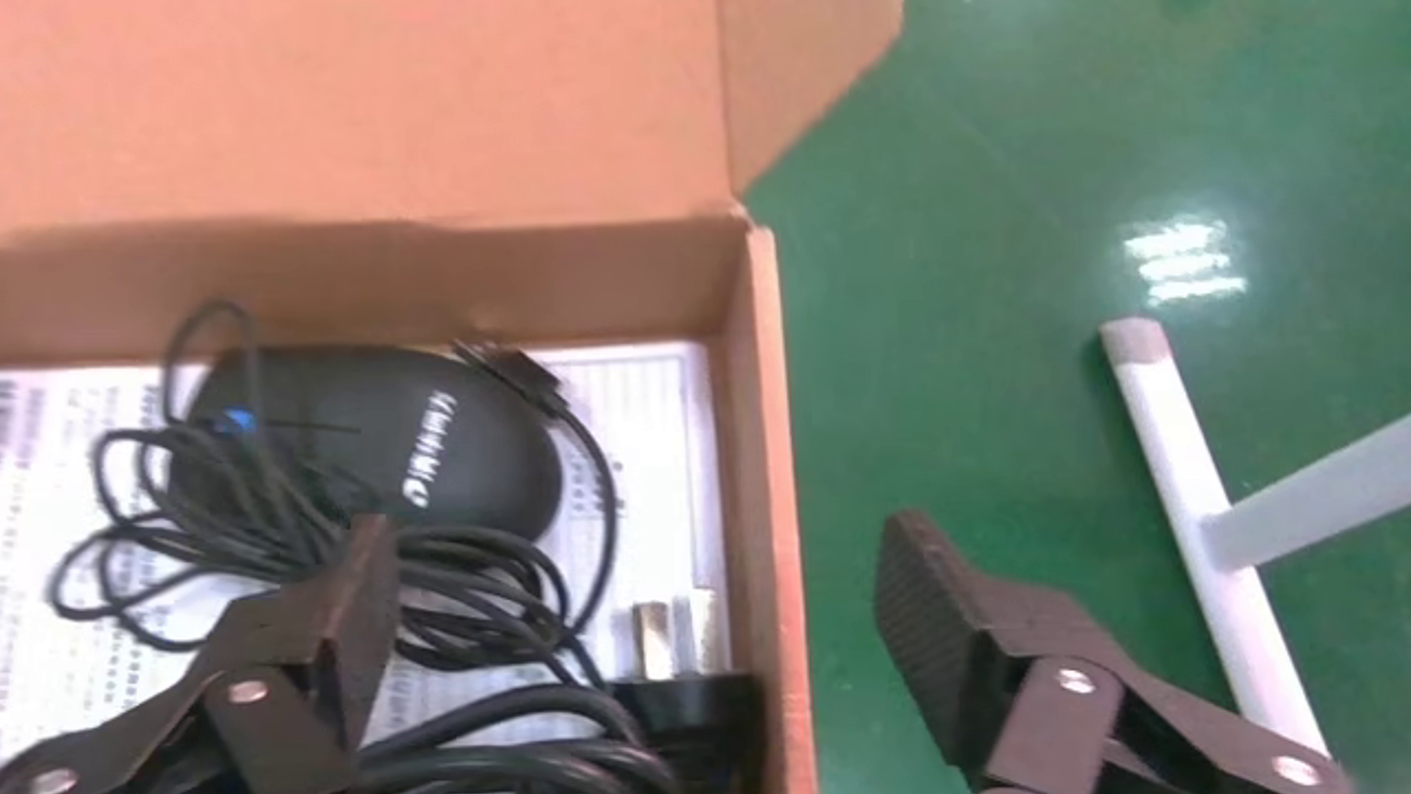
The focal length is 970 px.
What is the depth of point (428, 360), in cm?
23.4
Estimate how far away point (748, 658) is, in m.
0.22
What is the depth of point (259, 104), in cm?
22.6
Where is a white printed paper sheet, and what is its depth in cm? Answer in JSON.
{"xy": [31, 676], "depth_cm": 24.5}
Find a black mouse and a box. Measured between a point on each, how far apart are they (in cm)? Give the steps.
Black mouse: pixel (419, 437), depth ≈ 22.4 cm
Box: pixel (413, 153), depth ≈ 22.2 cm
Offset in the image plane ≈ 6.6 cm
Depth offset = 22.4 - 22.2 = 0.2 cm
Straight-line distance = √(offset in the image plane² + depth offset²) = √(6.6² + 0.2²) = 6.6 cm
